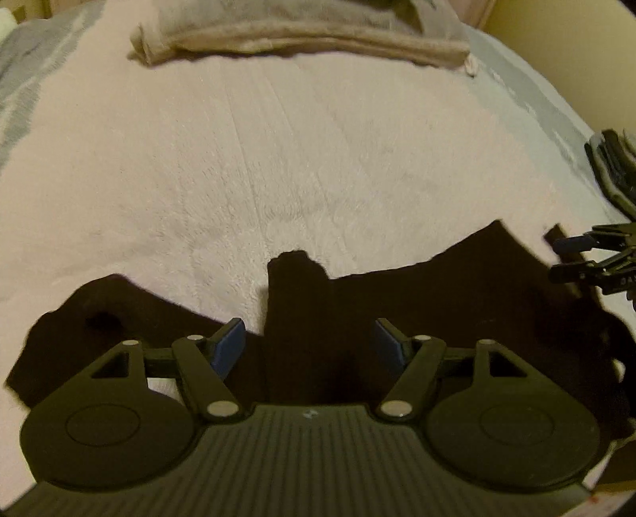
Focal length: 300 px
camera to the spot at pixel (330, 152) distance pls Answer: Roughly 309 mm.
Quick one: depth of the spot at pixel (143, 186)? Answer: Roughly 247 mm.
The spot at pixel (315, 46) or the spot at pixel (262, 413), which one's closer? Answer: The spot at pixel (262, 413).
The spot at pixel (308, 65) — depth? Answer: Roughly 418 mm.
